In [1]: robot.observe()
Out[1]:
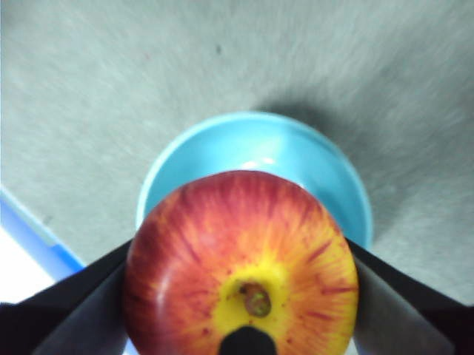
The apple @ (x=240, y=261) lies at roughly 8.2 centimetres from the camera.
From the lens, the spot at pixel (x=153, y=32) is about 22.5 centimetres away.
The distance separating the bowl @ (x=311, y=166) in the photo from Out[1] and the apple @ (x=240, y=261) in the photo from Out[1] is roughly 12.5 centimetres.
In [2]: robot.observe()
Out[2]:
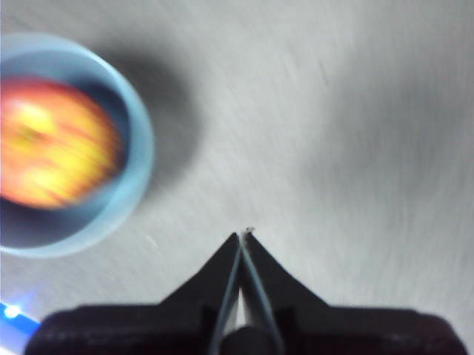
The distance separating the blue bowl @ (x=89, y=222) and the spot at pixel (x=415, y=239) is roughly 22.0 centimetres.
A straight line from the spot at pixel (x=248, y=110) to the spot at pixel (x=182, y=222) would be 9.3 centimetres long.
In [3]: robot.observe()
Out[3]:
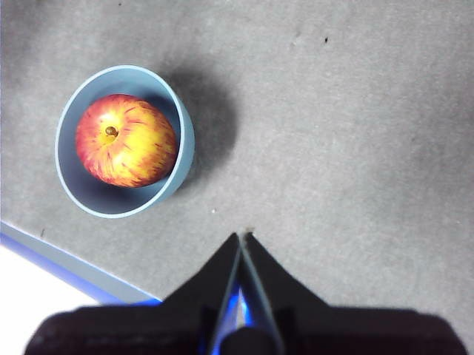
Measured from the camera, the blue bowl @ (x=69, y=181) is 27.6 centimetres away.
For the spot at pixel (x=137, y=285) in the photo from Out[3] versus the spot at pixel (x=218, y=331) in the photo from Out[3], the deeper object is the spot at pixel (x=137, y=285) in the photo from Out[3].
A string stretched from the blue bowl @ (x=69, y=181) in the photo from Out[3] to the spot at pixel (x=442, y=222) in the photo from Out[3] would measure 28.8 centimetres.
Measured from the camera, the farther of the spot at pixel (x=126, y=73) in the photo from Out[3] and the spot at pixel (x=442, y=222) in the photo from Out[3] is the spot at pixel (x=126, y=73) in the photo from Out[3].
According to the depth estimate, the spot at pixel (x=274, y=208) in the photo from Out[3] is 27.6 centimetres from the camera.
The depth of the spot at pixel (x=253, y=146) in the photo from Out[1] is 20.5 centimetres.
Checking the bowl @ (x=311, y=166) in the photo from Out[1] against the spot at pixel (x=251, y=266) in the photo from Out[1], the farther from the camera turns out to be the bowl @ (x=311, y=166) in the photo from Out[1].
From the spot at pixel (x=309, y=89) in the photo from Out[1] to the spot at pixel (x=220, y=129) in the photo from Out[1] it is 7.5 centimetres.
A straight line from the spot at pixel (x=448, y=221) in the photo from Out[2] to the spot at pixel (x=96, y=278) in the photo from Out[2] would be 25.3 centimetres long.
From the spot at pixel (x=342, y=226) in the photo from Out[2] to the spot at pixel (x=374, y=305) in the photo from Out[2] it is 5.9 centimetres.
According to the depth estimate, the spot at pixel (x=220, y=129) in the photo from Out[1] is 17.6 centimetres from the camera.
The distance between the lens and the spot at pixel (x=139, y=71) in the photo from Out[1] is 22.9 centimetres.
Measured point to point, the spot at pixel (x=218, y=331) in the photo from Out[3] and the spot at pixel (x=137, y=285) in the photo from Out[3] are 26.0 centimetres apart.
